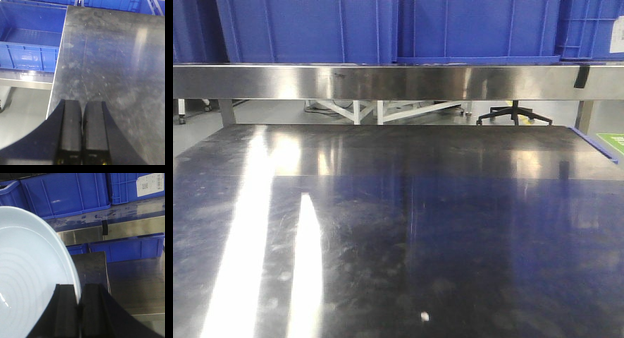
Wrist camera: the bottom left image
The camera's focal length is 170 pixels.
<question>Between the plate at 13,276 and point 130,271, what's the distance? In centimetres, please.</question>
<answer>97.4</answer>
<question>Which is the more faraway one, the plate at 13,276 or point 138,253?</question>
<answer>point 138,253</answer>
<question>Which has the lower depth value, point 130,271 or point 127,186?</question>
<answer>point 127,186</answer>
<question>Report the depth value at point 125,258. In centimetres, please.</question>
<answer>114.9</answer>
